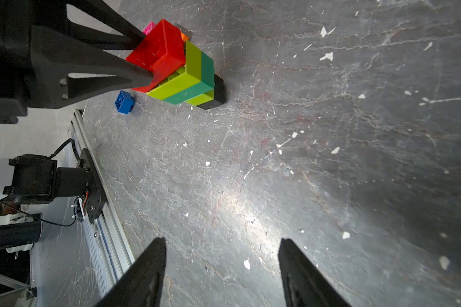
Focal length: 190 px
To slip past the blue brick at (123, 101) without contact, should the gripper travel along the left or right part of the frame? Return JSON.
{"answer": "right"}
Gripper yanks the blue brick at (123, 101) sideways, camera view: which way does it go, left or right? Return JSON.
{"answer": "right"}
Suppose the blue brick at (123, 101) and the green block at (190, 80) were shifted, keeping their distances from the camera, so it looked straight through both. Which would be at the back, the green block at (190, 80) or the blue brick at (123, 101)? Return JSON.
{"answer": "the blue brick"}
